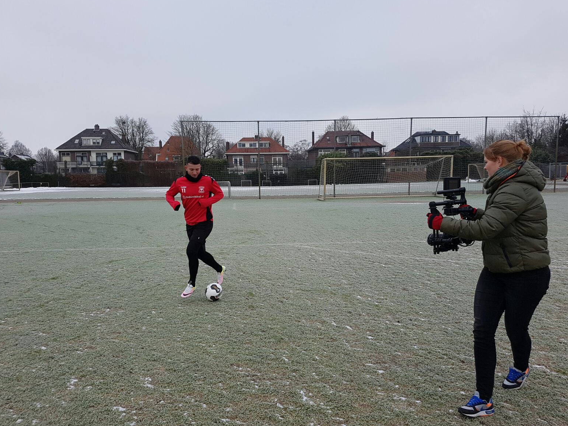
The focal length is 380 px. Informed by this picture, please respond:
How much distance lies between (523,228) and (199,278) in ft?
14.1

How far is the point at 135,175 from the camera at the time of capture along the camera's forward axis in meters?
40.9

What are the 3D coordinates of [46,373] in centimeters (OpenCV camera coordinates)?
(-186, 127, 294)

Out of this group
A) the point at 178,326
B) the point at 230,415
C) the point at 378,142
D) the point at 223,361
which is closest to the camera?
the point at 230,415

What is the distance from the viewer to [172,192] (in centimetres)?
518

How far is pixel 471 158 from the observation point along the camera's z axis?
71.9 feet

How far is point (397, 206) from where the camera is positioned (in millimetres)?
15897

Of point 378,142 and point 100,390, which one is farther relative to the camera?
point 378,142

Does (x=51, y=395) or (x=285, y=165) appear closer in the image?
(x=51, y=395)

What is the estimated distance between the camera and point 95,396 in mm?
2645

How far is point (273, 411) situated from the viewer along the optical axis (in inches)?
97.3

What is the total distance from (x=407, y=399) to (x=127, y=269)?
489 cm

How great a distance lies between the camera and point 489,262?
2462 millimetres

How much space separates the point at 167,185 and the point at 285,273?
118ft

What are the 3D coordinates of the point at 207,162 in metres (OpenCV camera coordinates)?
(-4.55, -3.01, 22.26)

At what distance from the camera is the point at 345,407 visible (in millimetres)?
2505

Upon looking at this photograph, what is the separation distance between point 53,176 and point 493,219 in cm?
5053

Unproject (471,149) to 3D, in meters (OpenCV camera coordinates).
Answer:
(10.79, -3.66, 21.68)

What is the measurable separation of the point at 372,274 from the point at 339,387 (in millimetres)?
3078

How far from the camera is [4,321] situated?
3968 mm

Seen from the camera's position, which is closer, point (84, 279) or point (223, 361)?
point (223, 361)

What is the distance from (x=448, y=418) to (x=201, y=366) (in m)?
1.84

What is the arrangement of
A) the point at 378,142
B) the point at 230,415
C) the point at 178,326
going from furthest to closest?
the point at 378,142
the point at 178,326
the point at 230,415
